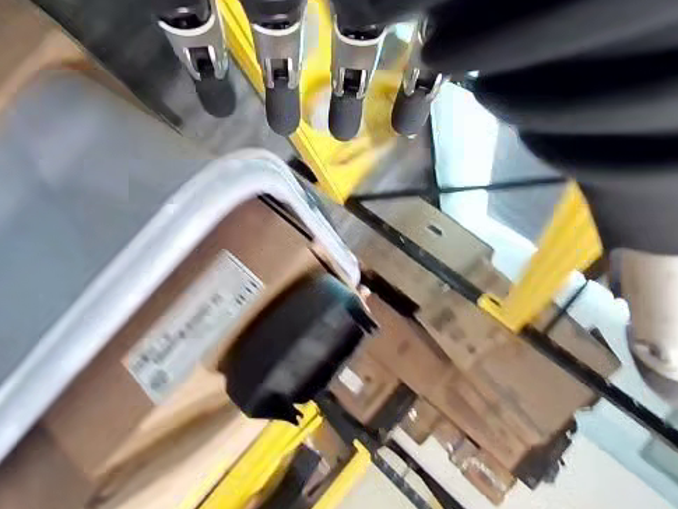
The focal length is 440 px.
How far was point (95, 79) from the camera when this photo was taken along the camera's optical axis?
0.454 m

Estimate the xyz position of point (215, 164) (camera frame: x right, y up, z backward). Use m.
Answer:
(-0.090, 0.066, -0.314)

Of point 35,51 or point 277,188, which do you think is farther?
point 35,51

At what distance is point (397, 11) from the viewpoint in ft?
0.214

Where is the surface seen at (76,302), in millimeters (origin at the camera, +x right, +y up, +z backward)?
(-187, -34, -304)

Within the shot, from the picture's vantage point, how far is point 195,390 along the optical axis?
0.353 metres

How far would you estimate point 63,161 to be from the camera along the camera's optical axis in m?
0.385

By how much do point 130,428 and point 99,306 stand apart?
0.324 feet

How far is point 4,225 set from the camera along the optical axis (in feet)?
1.255

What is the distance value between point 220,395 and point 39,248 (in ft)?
0.656

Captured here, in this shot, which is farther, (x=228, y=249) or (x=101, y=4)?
(x=101, y=4)

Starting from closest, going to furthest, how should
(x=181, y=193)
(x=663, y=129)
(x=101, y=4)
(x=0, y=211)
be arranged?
1. (x=663, y=129)
2. (x=181, y=193)
3. (x=0, y=211)
4. (x=101, y=4)

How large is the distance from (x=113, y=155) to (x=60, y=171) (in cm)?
5.6

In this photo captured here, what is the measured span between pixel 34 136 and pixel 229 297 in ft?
0.862

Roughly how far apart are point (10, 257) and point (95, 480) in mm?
200

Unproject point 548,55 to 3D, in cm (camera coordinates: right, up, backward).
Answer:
(2.8, 2.7, -6.1)

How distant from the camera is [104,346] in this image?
33.4cm

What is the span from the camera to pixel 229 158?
32.0cm

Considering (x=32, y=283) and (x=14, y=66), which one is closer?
(x=32, y=283)

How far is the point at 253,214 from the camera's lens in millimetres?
342

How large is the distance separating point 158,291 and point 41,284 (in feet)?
0.332

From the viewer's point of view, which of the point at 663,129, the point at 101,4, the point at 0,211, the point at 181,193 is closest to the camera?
the point at 663,129

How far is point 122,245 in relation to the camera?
0.335 metres
